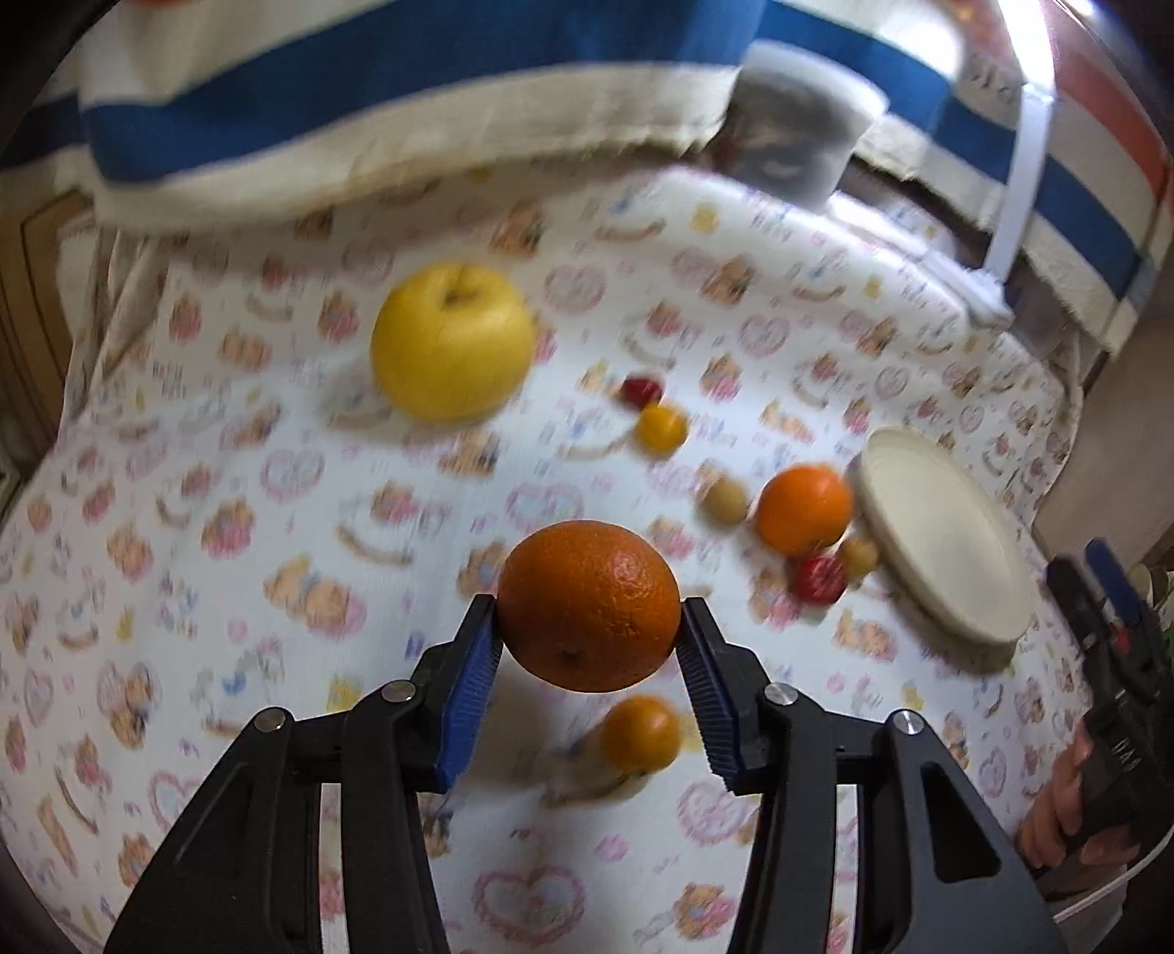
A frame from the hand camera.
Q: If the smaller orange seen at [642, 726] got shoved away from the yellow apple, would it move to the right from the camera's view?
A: yes
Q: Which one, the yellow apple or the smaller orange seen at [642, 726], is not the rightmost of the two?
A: the yellow apple
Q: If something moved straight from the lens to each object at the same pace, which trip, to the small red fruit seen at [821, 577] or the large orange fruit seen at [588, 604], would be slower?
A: the small red fruit
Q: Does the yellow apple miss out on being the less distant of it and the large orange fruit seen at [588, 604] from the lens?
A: yes
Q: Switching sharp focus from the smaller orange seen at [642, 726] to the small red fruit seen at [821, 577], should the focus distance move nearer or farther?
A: farther
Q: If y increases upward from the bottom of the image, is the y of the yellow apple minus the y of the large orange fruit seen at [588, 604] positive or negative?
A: positive
